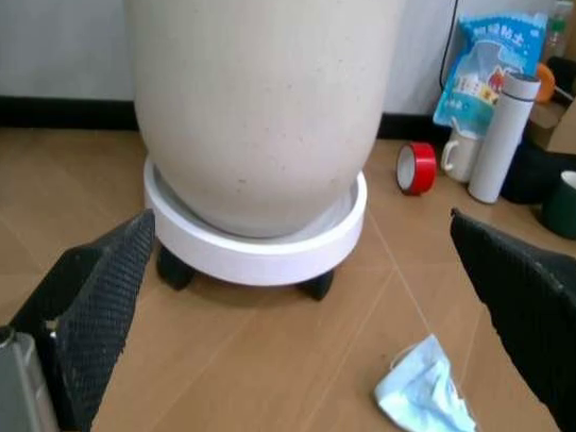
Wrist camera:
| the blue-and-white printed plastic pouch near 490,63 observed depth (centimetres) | 87.5 |
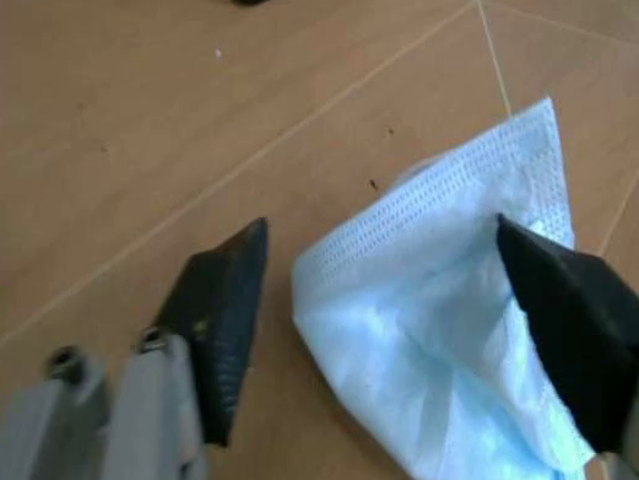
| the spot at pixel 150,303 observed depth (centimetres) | 15.6 |
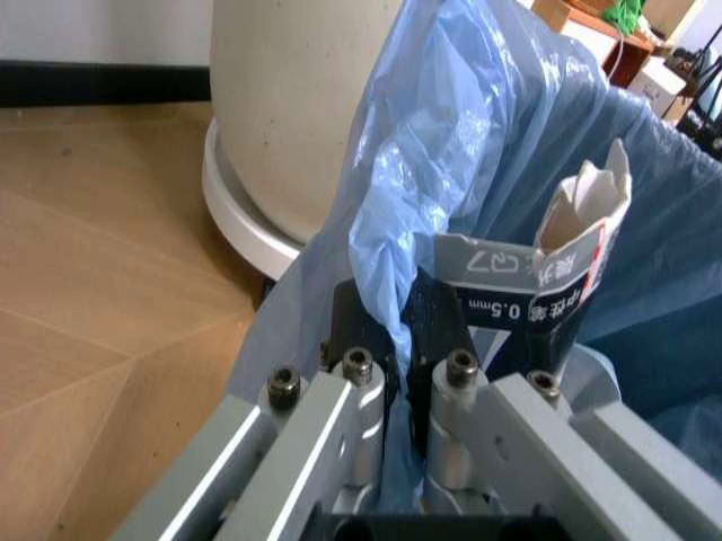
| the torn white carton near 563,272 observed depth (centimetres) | 10.3 |
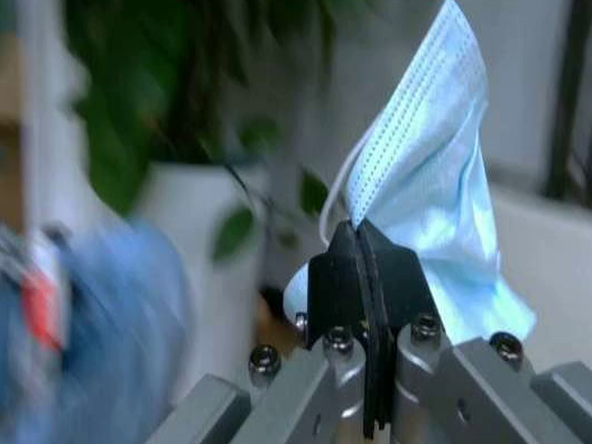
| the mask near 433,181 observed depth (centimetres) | 14.7 |
